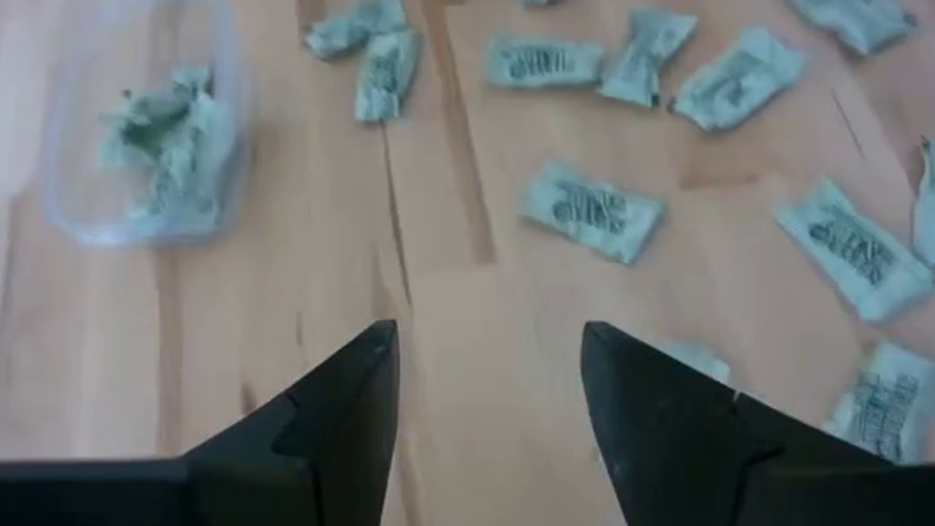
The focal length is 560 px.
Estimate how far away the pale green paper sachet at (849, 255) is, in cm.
23.5
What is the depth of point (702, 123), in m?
0.259
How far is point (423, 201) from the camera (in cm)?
27.8
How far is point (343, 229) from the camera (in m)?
0.282
